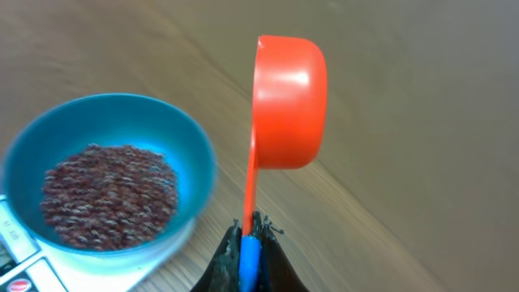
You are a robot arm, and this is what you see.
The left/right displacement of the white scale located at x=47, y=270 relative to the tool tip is 19.0 cm to the left.
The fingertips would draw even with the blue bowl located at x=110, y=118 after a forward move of 20.2 cm.
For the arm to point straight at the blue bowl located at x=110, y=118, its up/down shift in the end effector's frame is 2.3 cm down.
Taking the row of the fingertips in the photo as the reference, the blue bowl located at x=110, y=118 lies above it.
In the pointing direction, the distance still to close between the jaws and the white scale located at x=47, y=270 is 9.4 cm.
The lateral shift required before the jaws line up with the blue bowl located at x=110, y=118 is 16.3 cm to the left.
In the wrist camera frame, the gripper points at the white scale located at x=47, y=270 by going down.
